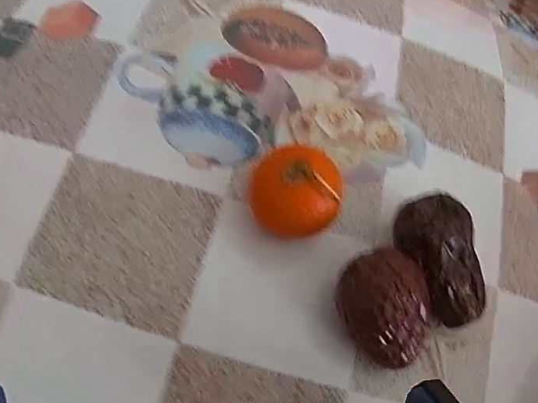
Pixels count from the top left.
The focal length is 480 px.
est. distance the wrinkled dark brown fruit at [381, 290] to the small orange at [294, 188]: 47 millimetres
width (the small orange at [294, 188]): 34 millimetres
